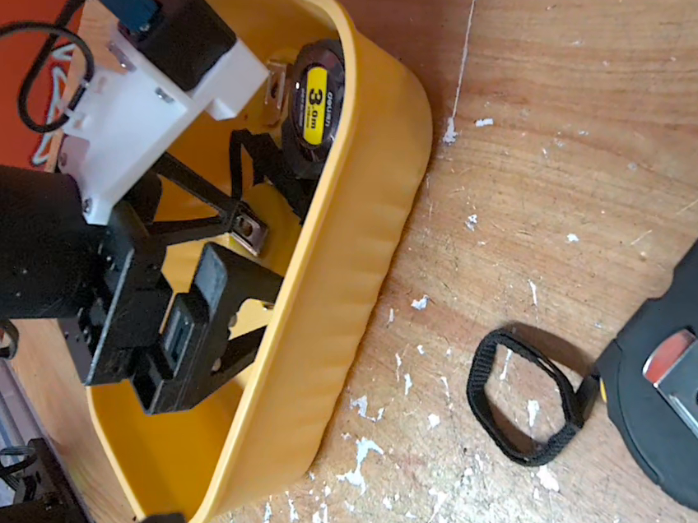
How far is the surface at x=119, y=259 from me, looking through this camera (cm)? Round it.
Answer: 24
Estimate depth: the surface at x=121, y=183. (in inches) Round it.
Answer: 9
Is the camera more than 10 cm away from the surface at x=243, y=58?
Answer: yes
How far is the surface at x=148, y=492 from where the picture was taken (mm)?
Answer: 306
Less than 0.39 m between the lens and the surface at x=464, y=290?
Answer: yes
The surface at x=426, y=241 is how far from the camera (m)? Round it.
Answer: 0.26
